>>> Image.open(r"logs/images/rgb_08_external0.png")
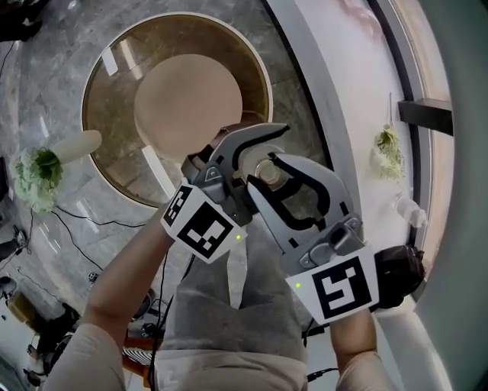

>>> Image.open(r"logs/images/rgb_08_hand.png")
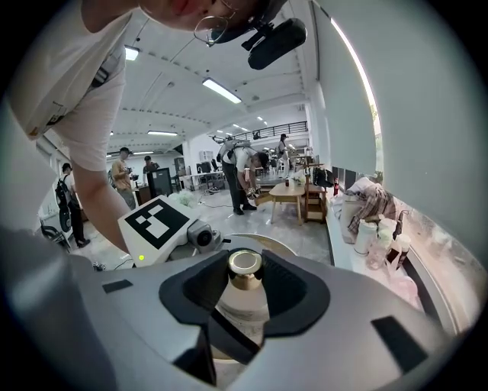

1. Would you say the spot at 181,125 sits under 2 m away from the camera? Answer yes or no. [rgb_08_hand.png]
no
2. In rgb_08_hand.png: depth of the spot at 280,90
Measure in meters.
Around 2.3 m.
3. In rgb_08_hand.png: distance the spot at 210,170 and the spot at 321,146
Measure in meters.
Around 4.3 m.
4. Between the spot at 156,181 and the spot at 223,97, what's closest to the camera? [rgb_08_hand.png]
The spot at 156,181, by the look of it.
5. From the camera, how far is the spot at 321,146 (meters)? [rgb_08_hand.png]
Roughly 1.9 m from the viewpoint.
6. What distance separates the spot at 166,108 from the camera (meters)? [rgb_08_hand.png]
Around 2.3 m.
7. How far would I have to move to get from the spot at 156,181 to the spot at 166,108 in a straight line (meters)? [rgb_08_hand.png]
About 2.2 m, straight-line.
